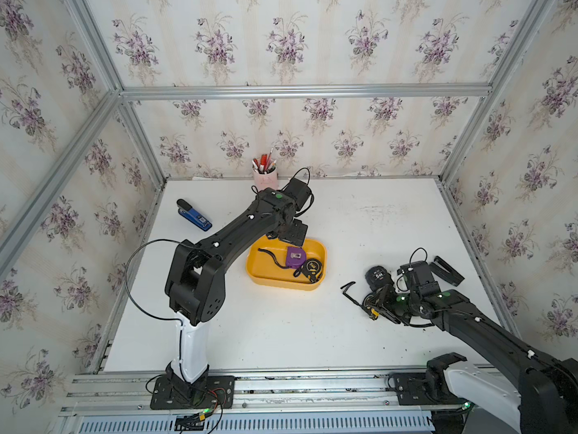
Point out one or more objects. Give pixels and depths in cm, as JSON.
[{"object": "blue stapler", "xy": [187, 212], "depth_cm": 108.2}, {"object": "aluminium mounting rail", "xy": [356, 403], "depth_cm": 73.8}]
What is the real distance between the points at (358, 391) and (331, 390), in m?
0.07
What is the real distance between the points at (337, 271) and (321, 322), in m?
0.17
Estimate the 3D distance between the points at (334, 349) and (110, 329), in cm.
66.5
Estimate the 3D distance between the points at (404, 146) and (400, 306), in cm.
66.6
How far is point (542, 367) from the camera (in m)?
0.44
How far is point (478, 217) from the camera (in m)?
1.08
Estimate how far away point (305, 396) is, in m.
0.75
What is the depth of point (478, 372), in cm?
59.3
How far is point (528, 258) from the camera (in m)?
0.86
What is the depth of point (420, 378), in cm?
76.2
